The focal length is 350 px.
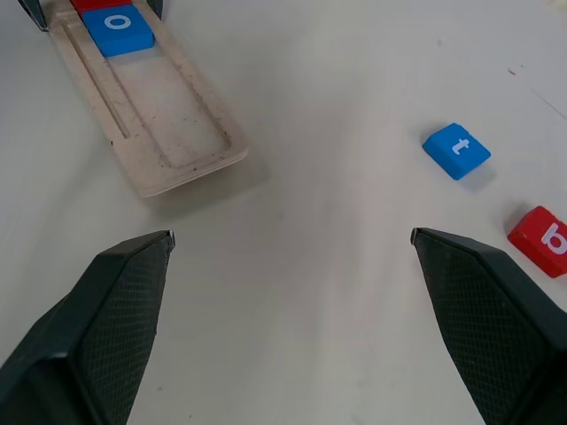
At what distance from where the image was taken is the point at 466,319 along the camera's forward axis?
0.076m

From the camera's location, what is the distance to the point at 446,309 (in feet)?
0.280

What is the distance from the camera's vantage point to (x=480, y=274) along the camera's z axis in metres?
0.070

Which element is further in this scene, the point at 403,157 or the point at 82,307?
the point at 403,157

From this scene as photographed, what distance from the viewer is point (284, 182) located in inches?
8.07

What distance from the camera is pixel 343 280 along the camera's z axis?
7.21 inches

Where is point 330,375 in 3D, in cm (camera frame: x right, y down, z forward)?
(2.4, 7.5, 15.8)

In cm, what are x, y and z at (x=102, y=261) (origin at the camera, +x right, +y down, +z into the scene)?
(-3.6, 1.0, 7.1)

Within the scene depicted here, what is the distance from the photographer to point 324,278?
7.17 inches

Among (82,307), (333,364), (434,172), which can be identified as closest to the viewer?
(82,307)

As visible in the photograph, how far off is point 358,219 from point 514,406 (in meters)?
0.144

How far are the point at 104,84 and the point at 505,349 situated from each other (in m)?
0.223

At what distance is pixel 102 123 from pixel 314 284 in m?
0.144

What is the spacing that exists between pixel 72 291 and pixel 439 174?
22.8 cm

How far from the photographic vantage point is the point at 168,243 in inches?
3.88

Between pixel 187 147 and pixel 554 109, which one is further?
pixel 554 109

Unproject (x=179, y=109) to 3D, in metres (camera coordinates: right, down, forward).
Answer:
(-0.058, -0.060, 0.204)

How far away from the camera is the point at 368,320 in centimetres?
17.3

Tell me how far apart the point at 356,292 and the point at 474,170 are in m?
0.133

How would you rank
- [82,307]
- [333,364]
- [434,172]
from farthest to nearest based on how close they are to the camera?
1. [434,172]
2. [333,364]
3. [82,307]

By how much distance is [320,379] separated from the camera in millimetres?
156

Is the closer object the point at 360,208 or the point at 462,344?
the point at 462,344

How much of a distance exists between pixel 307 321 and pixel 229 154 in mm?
99
